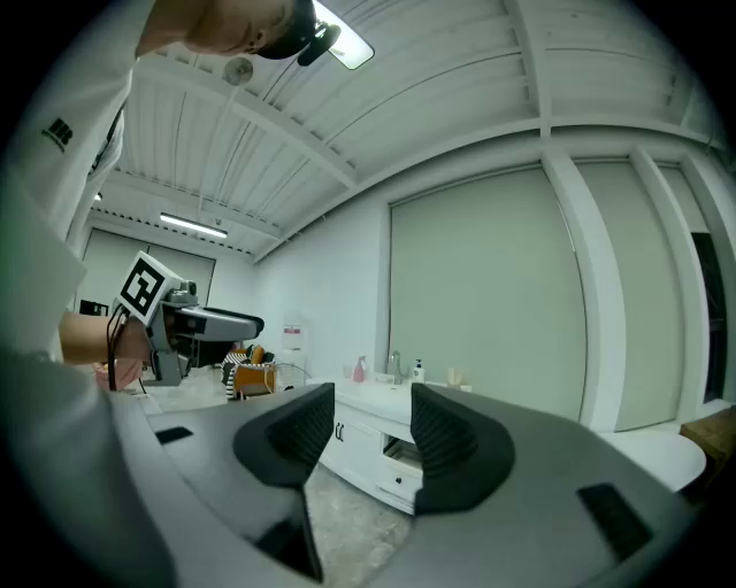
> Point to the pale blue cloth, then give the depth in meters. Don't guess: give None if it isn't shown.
None
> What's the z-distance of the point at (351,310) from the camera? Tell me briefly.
Estimated at 1.73 m.
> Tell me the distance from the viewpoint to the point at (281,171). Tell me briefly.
Close to 1.74 m.
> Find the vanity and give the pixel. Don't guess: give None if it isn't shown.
(385,402)
